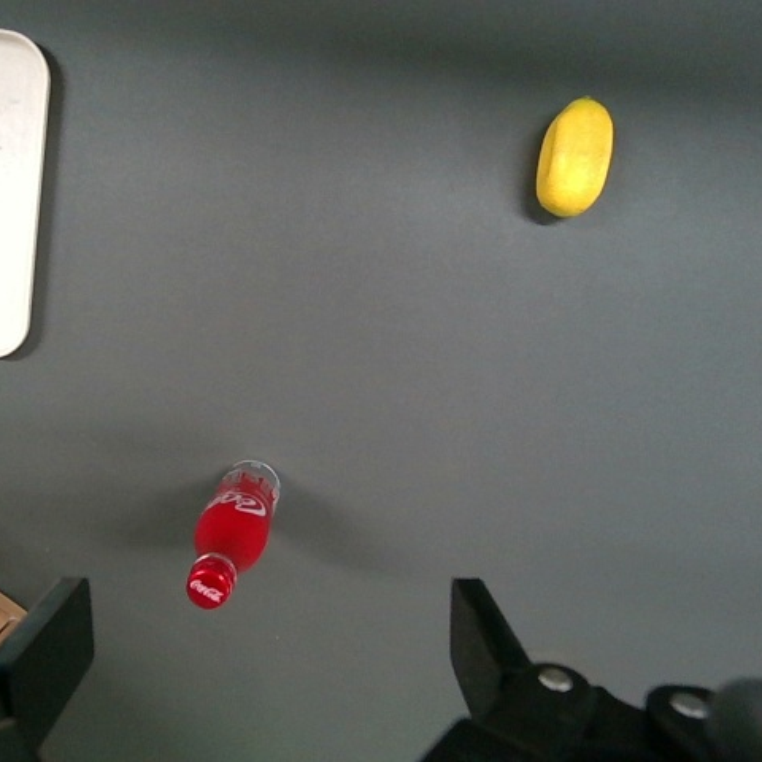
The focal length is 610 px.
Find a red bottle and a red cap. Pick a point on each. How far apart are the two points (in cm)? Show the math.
Red bottle: pixel (234, 524), depth ≈ 42.9 cm
Red cap: pixel (211, 575), depth ≈ 38.2 cm
Gap in the image plane ≈ 2.3 cm
Depth gap = 42.9 - 38.2 = 4.7 cm
Distance = √(gap in the image plane² + depth gap²) = √(2.3² + 4.7²) = 5.2 cm
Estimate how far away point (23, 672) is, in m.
0.110
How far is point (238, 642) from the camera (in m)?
0.583
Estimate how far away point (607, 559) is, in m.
0.556
